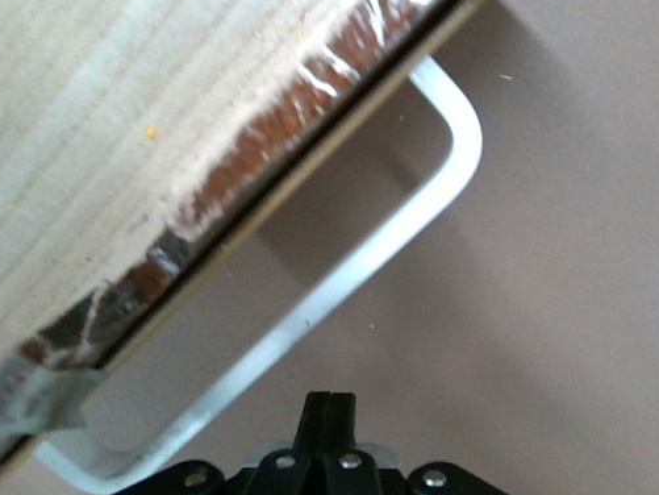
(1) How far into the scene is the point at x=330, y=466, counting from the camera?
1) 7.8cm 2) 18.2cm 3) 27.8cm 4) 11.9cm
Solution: 4)
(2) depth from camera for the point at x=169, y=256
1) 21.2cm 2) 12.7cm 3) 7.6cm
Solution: 2)
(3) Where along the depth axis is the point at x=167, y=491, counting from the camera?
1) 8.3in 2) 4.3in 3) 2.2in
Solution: 2)
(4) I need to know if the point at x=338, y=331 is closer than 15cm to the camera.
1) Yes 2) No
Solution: 2)
